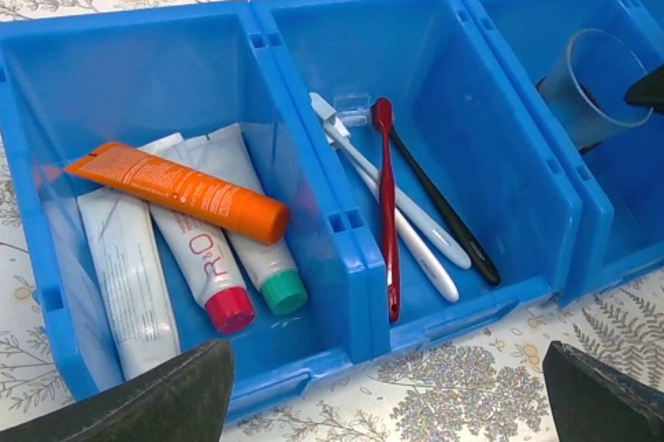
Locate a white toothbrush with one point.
(x=403, y=219)

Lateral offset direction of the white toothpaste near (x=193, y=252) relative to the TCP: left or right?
left

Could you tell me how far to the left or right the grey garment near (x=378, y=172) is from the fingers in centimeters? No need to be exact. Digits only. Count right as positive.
can't see any grey garment

